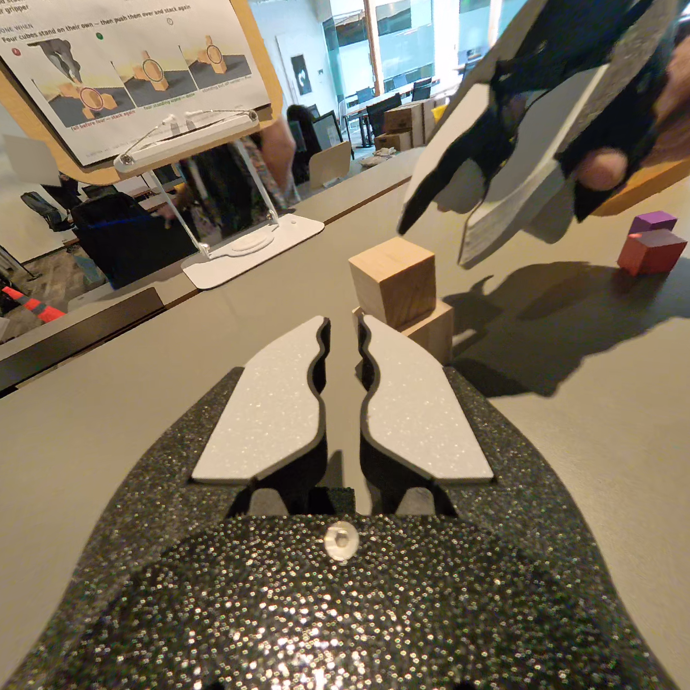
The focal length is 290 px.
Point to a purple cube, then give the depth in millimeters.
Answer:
(653,220), 253 millimeters

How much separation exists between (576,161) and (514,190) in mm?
26

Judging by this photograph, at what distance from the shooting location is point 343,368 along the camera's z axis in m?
0.242

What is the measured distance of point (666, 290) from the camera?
222 millimetres

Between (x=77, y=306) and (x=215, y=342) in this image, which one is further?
(x=77, y=306)

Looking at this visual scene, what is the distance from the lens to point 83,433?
0.257m

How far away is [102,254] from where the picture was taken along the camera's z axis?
2.132 m

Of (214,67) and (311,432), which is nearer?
(311,432)

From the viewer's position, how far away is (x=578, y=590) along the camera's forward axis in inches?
1.89

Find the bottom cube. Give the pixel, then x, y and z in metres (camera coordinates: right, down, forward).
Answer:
(429, 332), at (0.055, -0.008, 0.187)

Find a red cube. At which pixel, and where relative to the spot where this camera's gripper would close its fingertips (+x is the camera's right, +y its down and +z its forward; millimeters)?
(651, 254), offset (237, -61, 80)

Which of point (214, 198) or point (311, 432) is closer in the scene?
point (311, 432)

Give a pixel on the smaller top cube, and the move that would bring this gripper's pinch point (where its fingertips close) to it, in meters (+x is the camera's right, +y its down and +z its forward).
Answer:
(395, 276), offset (0.028, -0.028, 0.017)

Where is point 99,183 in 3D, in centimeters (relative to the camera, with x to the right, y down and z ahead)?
(-32.4, -21.2, 38.1)

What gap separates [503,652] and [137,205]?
11.510 ft

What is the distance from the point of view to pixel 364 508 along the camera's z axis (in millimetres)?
161

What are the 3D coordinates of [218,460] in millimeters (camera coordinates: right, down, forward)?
(-29, 27, 67)

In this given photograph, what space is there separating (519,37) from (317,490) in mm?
274

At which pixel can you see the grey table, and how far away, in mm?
(149, 392), 277 mm

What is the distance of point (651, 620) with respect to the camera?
0.110m

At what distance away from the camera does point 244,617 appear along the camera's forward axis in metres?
0.041

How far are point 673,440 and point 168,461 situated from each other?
0.747ft
